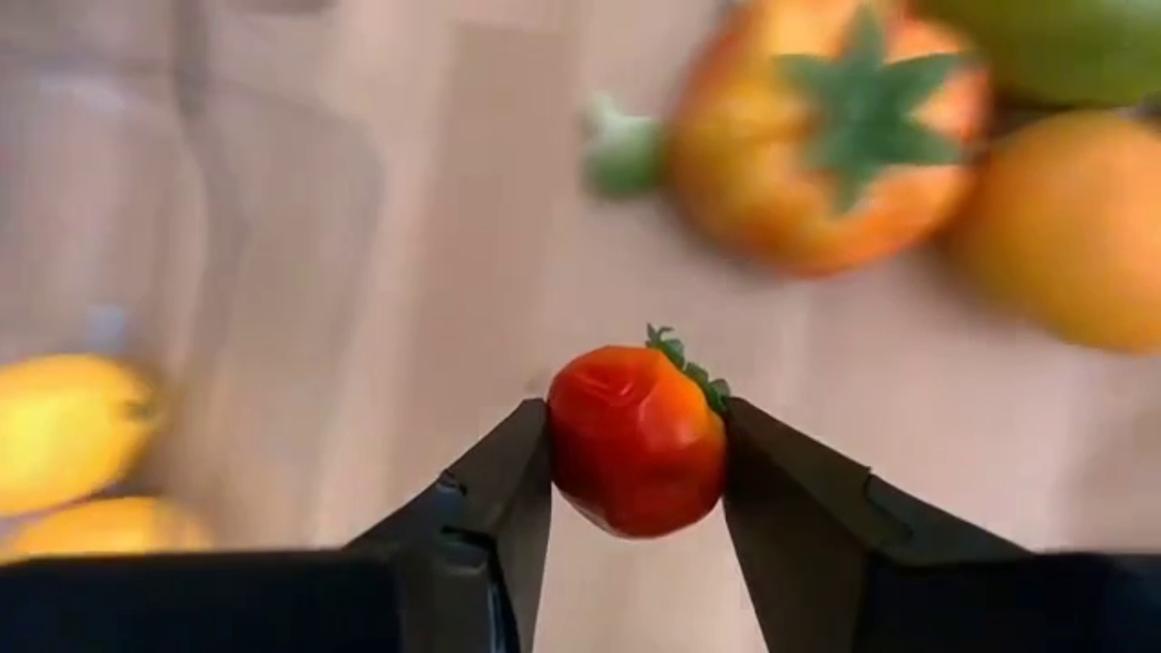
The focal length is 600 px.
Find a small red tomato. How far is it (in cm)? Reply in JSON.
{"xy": [639, 432], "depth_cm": 9.2}
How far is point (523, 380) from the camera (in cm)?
21.6
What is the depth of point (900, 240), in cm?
15.7
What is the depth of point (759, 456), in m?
0.086
